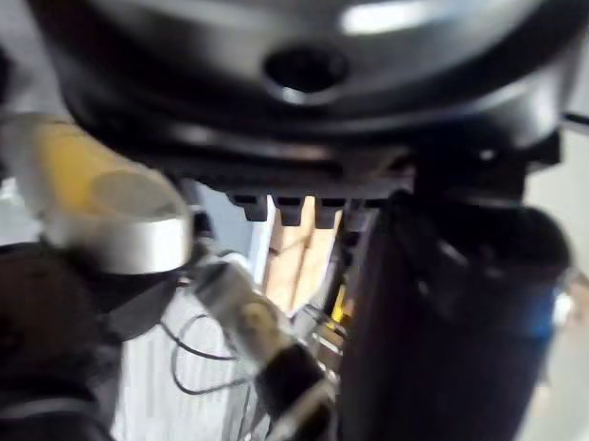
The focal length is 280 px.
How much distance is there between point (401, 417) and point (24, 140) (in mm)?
243

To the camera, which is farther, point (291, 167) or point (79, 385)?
point (79, 385)

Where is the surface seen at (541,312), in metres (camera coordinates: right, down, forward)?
(0.037, 0.014, 0.040)

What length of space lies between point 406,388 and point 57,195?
19.6 cm

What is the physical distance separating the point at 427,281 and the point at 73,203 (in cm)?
18.5

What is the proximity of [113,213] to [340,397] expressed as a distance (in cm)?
15.3

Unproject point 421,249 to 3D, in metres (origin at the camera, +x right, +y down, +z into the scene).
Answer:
(0.021, 0.005, 0.046)

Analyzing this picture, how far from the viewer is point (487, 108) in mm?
44

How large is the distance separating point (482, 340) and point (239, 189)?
6.5 cm

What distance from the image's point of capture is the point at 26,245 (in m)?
0.152

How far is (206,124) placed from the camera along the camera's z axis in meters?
0.053

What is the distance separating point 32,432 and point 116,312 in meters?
0.057

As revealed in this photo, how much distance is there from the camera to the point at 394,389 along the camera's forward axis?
0.051 meters

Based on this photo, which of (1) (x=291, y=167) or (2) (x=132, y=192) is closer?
(1) (x=291, y=167)

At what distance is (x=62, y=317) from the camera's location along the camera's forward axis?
0.126m

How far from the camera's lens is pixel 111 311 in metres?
0.144

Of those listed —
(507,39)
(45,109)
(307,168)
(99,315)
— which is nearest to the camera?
(507,39)

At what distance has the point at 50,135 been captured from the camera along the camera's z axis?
0.182 metres

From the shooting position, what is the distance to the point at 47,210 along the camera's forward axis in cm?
16.6

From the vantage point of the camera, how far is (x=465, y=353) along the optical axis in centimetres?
4.3

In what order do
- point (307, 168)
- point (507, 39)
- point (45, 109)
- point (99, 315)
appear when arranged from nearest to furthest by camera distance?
1. point (507, 39)
2. point (307, 168)
3. point (99, 315)
4. point (45, 109)

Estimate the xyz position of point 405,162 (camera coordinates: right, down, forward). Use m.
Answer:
(0.021, -0.011, 0.053)
